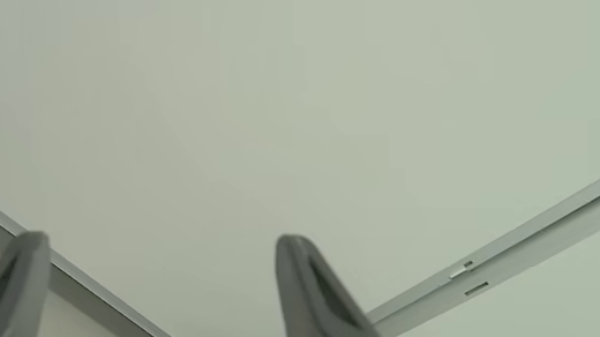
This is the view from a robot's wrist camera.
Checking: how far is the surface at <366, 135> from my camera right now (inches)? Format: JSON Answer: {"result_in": 27.8}
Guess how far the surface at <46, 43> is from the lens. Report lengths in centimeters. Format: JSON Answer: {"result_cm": 56.3}
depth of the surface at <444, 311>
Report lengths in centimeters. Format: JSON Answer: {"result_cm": 88.7}
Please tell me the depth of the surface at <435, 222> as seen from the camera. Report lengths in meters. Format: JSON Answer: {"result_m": 0.799}
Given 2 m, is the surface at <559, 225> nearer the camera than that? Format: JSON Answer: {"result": true}
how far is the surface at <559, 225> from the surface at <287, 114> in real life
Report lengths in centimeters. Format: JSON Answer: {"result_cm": 41.2}
